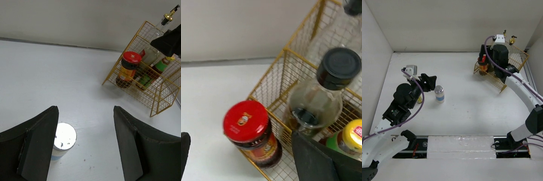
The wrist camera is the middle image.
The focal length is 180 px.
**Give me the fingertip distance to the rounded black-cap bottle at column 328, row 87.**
8.5 cm

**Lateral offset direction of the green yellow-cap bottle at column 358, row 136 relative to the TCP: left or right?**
right

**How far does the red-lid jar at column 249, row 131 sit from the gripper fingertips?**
8.8 cm

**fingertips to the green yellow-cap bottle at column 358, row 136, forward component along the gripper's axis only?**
1.4 cm

